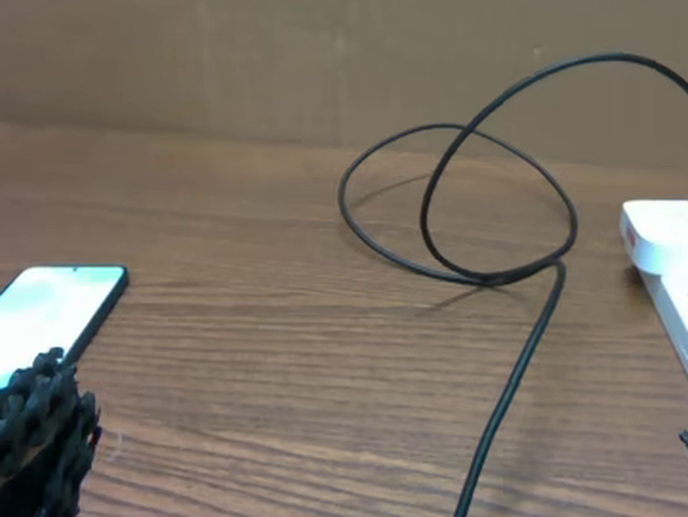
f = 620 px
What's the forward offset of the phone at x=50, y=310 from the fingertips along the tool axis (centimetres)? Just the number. 24.5
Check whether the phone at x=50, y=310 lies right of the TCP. Nope.
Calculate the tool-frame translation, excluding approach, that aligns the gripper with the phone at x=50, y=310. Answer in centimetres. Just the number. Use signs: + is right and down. -22.7, 16.9
